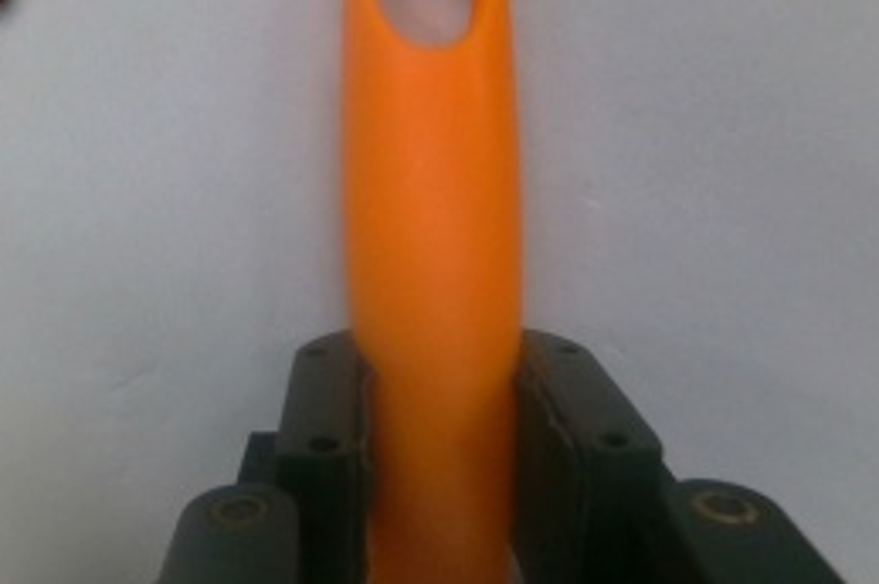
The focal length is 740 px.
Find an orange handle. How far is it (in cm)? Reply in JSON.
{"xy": [432, 161], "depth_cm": 8.4}
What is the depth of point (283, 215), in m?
0.113
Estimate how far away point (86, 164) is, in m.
0.113
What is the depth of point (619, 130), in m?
0.115
